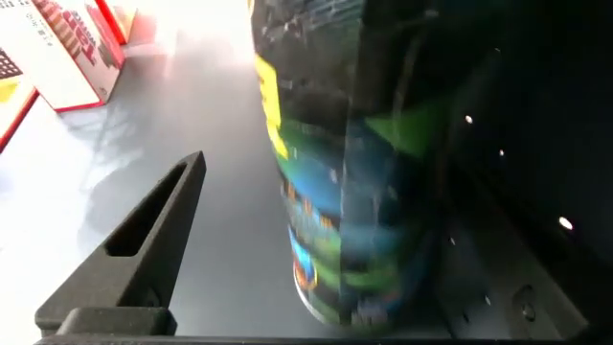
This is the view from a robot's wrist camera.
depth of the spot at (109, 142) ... 248 mm
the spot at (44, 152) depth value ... 244 mm
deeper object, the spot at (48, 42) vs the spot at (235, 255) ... the spot at (48, 42)
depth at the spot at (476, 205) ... 97 mm
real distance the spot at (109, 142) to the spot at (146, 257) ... 214 mm
